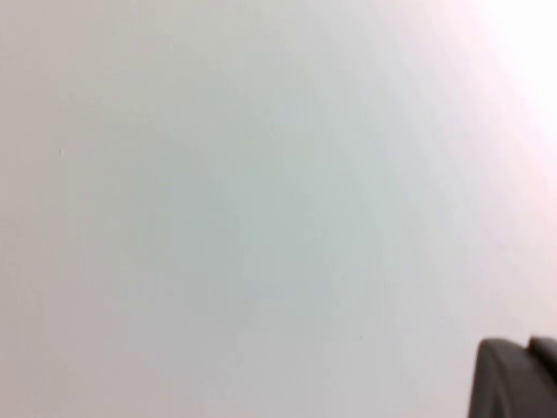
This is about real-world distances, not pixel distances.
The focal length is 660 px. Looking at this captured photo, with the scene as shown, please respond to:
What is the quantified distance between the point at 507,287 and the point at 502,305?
1.3 cm

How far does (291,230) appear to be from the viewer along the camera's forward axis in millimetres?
465

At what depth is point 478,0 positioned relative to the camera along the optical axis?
471 millimetres

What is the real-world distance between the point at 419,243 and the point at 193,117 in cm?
18.2

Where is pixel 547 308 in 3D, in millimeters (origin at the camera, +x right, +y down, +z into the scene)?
(194, 72, 492)

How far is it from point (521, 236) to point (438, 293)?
7.3cm

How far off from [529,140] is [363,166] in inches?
4.75

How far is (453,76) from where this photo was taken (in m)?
0.47

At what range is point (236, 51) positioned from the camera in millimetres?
454

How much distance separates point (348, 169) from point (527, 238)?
0.14 metres

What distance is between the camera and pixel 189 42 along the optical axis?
0.45 metres

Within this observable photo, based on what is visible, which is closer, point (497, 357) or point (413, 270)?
point (497, 357)

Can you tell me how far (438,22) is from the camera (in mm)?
469

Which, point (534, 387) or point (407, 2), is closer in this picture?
point (534, 387)

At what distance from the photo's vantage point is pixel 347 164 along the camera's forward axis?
46.6 centimetres

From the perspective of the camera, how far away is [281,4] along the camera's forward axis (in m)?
0.46

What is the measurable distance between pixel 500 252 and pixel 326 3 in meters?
0.22

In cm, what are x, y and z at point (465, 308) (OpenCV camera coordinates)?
(13.4, 7.2, 48.4)

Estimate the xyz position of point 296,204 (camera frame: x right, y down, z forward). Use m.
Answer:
(0.013, -0.003, 0.464)

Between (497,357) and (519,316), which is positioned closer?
(497,357)

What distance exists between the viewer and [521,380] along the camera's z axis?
0.10 m
